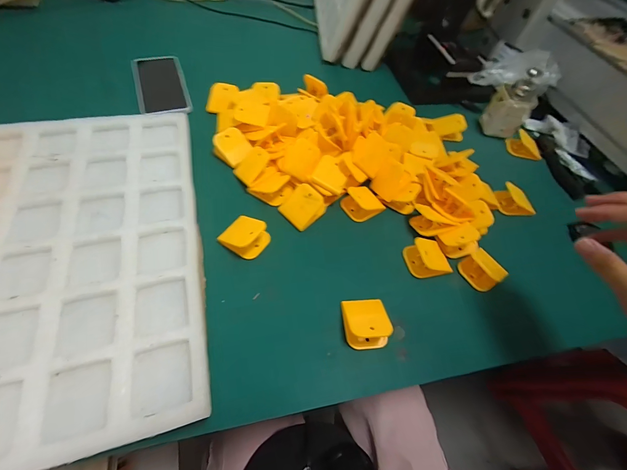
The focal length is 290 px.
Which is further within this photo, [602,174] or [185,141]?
[602,174]

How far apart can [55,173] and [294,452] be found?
48.8cm

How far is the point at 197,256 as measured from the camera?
1.124ft

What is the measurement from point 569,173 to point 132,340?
0.69 meters

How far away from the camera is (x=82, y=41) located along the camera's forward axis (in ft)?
2.22

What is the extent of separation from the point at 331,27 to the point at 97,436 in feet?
2.50

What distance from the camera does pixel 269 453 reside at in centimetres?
41.3

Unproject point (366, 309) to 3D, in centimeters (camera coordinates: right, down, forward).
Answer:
(6.2, 8.7, 33.6)

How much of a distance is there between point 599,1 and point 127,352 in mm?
1105

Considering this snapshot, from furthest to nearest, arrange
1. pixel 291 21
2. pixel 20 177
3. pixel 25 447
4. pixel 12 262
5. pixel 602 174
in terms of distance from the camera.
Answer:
pixel 291 21
pixel 602 174
pixel 20 177
pixel 12 262
pixel 25 447

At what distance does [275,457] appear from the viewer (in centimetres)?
40.2

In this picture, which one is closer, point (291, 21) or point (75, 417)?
point (75, 417)

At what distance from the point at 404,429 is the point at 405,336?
0.18 meters

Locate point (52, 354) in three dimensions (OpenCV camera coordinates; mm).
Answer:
(-245, 113, 271)

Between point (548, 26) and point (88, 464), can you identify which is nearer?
point (88, 464)

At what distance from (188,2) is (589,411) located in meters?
1.77

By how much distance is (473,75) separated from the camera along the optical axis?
558 millimetres

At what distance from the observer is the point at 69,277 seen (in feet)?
1.02

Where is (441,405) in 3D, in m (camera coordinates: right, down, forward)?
(0.460, 0.613, 1.037)

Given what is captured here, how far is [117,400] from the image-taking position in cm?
25.6

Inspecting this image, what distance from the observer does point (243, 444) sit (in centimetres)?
44.0

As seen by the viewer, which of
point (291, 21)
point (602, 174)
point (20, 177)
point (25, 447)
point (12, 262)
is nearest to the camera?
point (25, 447)

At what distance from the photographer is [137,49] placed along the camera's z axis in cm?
73.9
